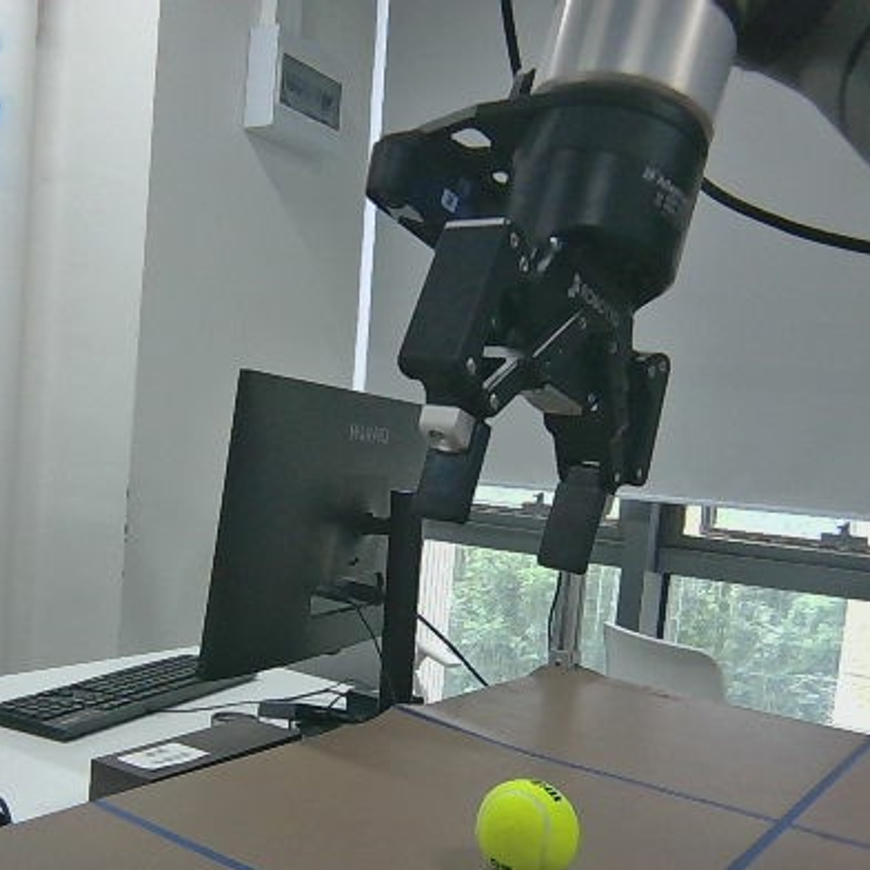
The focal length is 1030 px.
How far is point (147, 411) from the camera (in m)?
2.410
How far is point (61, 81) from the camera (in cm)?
245.4
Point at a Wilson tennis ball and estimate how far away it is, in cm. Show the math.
Pixel: (524, 826)
Endpoints: (476, 830), (578, 830)
Span in pixels = 578 − 476 = 102 px
Physical span ≈ 6.8 cm
Depth = focal length × physical span ÷ span in pixels = 1030 × 6.8 ÷ 102 = 68.7 cm
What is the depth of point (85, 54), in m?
2.412
